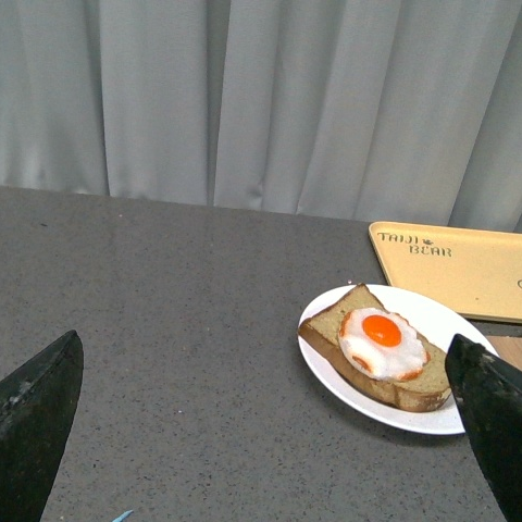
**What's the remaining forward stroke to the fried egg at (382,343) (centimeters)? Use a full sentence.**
Projected onto the approach axis, the distance from the fingertips to the fried egg at (382,343) comes to 24.8 centimeters.

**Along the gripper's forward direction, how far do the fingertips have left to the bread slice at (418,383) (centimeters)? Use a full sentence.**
The forward distance from the fingertips along the tool axis to the bread slice at (418,383) is 21.1 centimeters.

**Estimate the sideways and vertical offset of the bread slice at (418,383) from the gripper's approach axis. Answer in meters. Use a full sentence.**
In the tool frame, pointing the fingers straight at the bread slice at (418,383) calls for a shift of 0.171 meters right and 0.224 meters down.

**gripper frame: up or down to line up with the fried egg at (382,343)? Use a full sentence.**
For pointing at the fried egg at (382,343), the required vertical shift in the gripper's frame is down.

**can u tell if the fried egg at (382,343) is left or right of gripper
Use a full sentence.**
To bring the tool in line with the fried egg at (382,343), nudge it right.

